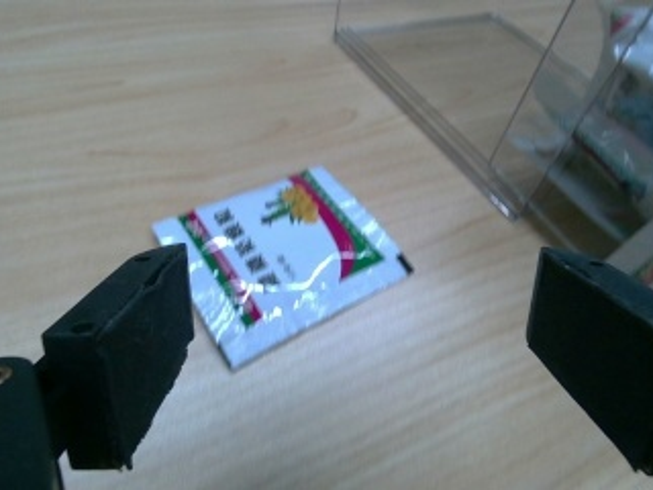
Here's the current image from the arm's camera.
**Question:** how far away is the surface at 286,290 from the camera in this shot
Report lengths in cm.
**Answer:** 16.9 cm

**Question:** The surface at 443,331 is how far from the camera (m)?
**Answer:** 0.169 m

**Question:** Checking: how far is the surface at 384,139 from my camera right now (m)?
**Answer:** 0.241 m

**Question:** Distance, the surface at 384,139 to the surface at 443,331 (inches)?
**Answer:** 4.6 in

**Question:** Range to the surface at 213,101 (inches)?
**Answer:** 9.5 in

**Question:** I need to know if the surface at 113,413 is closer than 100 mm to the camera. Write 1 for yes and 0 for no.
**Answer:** 1

